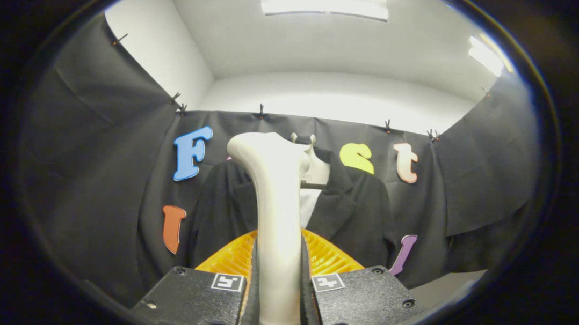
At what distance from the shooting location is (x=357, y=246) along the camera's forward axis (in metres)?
0.257

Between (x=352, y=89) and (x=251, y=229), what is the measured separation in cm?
175.4

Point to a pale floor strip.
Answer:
[444, 286]

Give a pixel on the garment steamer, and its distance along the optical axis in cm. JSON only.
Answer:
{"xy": [273, 200], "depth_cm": 11.7}

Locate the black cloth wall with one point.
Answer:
[95,179]

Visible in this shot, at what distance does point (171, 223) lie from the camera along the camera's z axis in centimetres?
65.6

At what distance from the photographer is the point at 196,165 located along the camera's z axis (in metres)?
0.801

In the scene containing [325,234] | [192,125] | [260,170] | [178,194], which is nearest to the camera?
[260,170]

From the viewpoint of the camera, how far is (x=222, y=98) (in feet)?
5.841

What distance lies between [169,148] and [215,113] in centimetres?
38.3

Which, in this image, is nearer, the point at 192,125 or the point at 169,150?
the point at 169,150

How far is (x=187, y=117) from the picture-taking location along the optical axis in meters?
0.971

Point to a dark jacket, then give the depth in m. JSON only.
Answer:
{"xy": [358, 211], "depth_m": 0.297}

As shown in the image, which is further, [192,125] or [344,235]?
[192,125]

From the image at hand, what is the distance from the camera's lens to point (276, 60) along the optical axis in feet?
5.829

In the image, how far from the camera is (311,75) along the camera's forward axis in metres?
1.770

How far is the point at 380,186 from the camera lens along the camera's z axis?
344 millimetres

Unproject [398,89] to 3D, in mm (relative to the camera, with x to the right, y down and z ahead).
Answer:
(1196, -912, 1481)

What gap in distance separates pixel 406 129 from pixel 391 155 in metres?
0.428

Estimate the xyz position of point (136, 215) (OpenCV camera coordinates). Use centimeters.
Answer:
(-72.8, 29.3, 56.2)

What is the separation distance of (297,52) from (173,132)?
1648 millimetres
